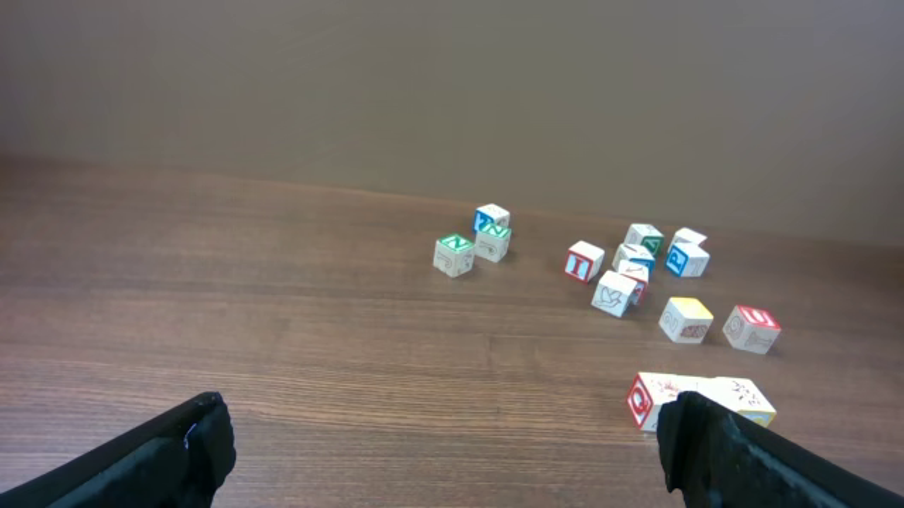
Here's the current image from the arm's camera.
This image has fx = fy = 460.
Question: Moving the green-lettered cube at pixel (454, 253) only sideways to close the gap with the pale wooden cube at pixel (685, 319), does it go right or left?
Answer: right

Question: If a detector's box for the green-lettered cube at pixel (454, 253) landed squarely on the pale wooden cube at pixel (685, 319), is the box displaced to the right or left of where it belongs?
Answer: right

